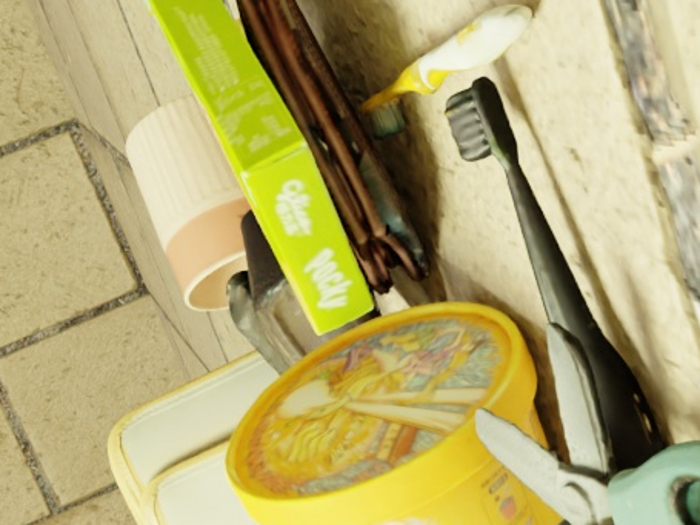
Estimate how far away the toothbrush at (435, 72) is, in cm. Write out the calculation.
Edges: (370, 127), (530, 7)
Physical size across the view ≈ 6.6 cm
Size in the image = √((530 − 370)² + (127 − 7)²) = 200 px
Focal length ≈ 1410 px
Depth = focal length × physical size ÷ size in the image = 1410 × 6.6 ÷ 200 = 46.5 cm
